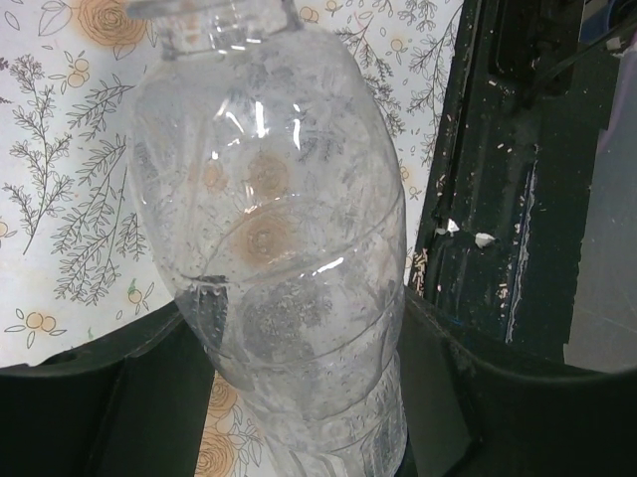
**Question:** Seen from the camera, which is farther off, the spot at (195, 408) or the spot at (572, 267)?
**Answer:** the spot at (572, 267)

**Question:** how far away is the spot at (374, 60) from the camera in this shot
In inches, please.
**Answer:** 11.1 inches

**Question:** what is distance of the spot at (535, 283) to the camera
In inches, please.
**Answer:** 11.8 inches

**Question:** For this photo, is the spot at (468, 143) or the spot at (107, 352) closer to the camera?
**Answer:** the spot at (107, 352)

**Question:** From the camera, how far is the spot at (523, 86), in inches?
**Answer:** 12.1 inches

**Question:** Estimate the real-world distance between the spot at (535, 283) and the spot at (572, 267). In inches, please.
**Answer:** 1.4 inches

**Question:** What is the true 3D distance from the spot at (374, 60) to the spot at (107, 352), in inches?
**Answer:** 10.6 inches

